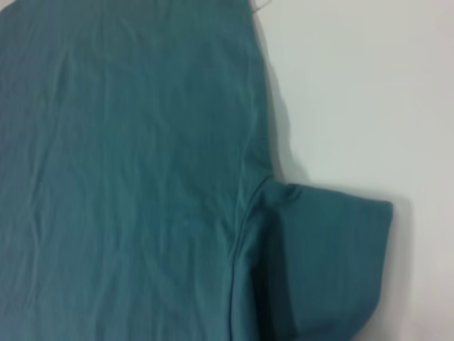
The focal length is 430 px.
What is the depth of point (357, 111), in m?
0.264
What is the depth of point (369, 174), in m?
0.247
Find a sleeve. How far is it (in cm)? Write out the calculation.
Location: (316, 273)
Opposite edges: (256, 258), (381, 278)
Size in pixels = sqrt((381 - 256)^2 + (278 - 258)^2) = 127 px
Real size: about 7.1 cm
Distance = focal length * real size / size in pixels = 430 * 7.1 / 127 = 24.0 cm
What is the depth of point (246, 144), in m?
0.296
